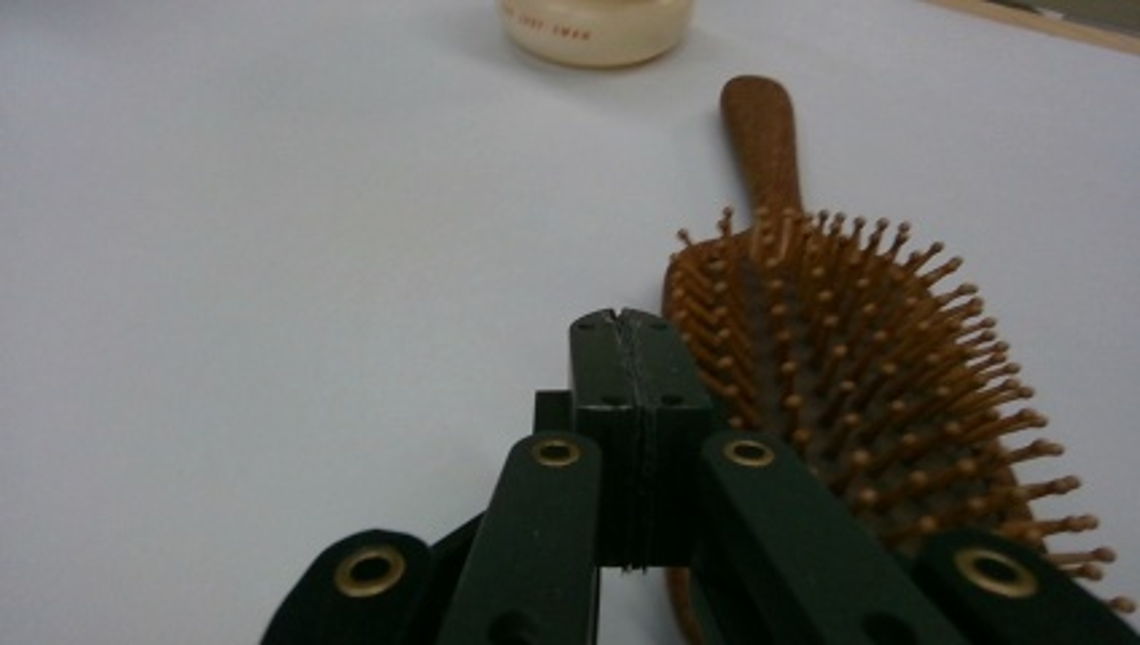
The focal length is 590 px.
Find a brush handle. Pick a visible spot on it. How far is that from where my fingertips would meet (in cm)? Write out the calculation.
Where the fingertips would meet: at (615, 356), depth ≈ 11.2 cm
Brush handle: at (756, 114), depth ≈ 24.0 cm
Forward = object depth - fingertip depth = 24.0 - 11.2 = 12.8 cm
Right of the fingertips ≈ 6.9 cm
Down from the fingertips ≈ -9.2 cm
Distance = sqrt(forward^2 + right^2 + down^2) = sqrt(12.8^2 + 6.9^2 + (-9.2)^2) = 17.2 cm
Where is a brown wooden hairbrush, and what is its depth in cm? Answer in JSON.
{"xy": [853, 356], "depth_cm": 12.5}
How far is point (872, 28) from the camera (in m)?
0.337
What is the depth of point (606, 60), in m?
0.283
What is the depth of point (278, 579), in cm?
13.4
